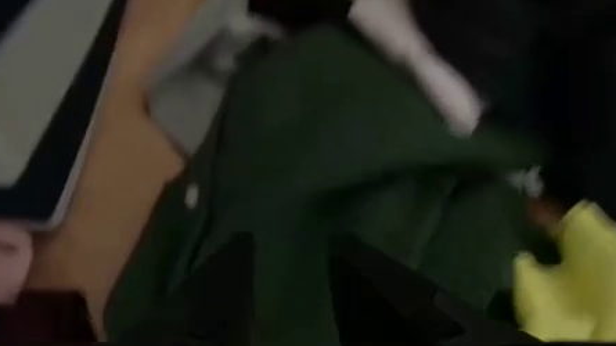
Horizontally, the green cloth located at column 328, row 158 is offset from the gripper to the right.
The grey garment located at column 190, row 79 is located 231 mm from the end effector's fingertips.
Along where the gripper points, the separation between its tips and the green cloth located at column 328, row 158 is 111 mm.
Distance from the fingertips to the yellow cloth located at column 615, row 295: 162 mm.
